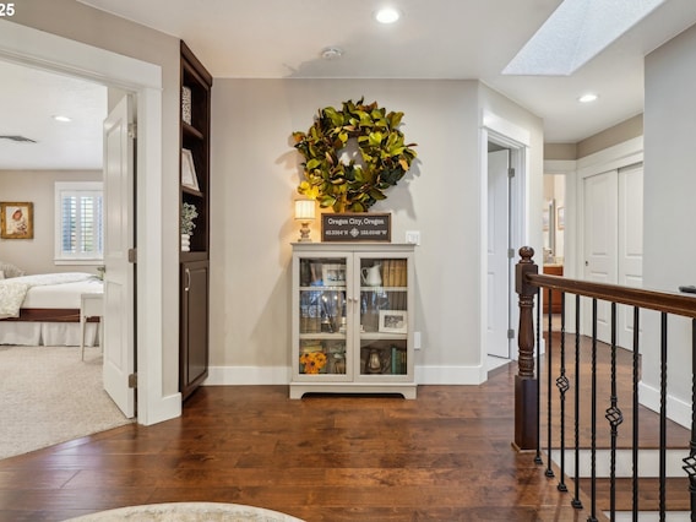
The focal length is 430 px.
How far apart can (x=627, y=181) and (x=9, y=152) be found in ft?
26.3

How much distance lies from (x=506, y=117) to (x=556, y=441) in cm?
272

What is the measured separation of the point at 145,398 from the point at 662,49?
4019 millimetres

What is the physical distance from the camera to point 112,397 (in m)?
3.04

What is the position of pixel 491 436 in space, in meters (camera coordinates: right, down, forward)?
(0.83, 1.01, 2.45)

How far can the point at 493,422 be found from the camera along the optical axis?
2.66 m

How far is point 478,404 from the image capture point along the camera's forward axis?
2952 mm

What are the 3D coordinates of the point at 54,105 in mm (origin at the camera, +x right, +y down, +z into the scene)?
(-2899, -1532, 4220)

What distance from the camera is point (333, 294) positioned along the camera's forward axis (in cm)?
314

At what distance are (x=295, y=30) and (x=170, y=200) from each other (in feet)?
4.33

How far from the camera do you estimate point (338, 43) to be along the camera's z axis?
9.22 ft

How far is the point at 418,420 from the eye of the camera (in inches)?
106

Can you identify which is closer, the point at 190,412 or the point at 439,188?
the point at 190,412

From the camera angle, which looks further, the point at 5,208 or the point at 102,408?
the point at 5,208

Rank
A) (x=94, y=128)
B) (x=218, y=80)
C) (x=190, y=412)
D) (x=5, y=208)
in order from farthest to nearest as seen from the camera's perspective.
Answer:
(x=5, y=208) > (x=94, y=128) > (x=218, y=80) > (x=190, y=412)

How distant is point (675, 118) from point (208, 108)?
128 inches

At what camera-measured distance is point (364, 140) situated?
128 inches

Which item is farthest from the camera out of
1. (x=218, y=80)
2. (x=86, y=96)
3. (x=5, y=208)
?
(x=5, y=208)

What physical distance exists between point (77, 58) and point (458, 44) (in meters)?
2.27

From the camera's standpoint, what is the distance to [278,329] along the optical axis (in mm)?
3404

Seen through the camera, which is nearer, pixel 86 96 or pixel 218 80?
pixel 218 80

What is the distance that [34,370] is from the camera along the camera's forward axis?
12.4ft

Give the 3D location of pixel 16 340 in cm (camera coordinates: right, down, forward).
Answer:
(-368, 88, 475)
